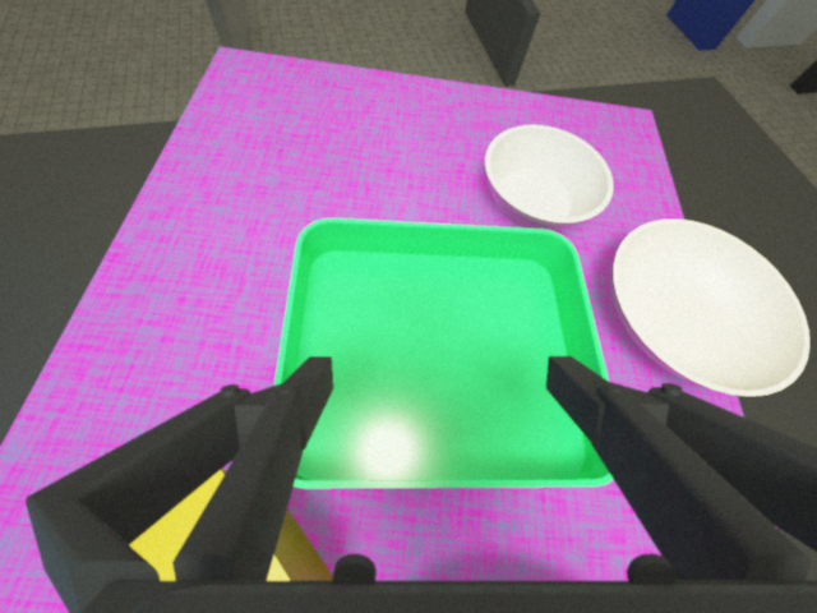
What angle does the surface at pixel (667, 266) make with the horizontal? Approximately 31 deg
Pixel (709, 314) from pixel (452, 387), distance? Approximately 0.196 m
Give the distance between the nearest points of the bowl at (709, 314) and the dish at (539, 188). Approximately 0.025 m
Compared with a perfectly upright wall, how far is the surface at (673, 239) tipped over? Approximately 34 deg
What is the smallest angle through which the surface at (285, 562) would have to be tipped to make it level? Approximately 89 deg
